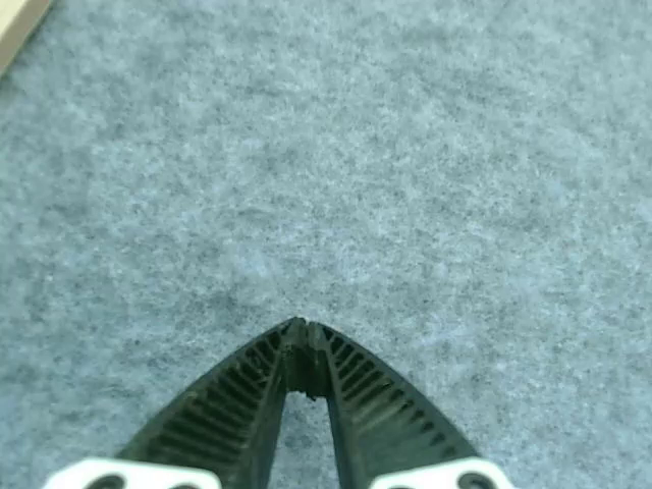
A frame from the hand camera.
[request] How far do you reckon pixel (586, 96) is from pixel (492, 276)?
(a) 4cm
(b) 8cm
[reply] (b)
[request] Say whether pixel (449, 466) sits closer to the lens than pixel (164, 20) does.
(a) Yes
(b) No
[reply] (a)
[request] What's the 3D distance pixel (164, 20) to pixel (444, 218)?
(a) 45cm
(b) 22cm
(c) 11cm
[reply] (c)
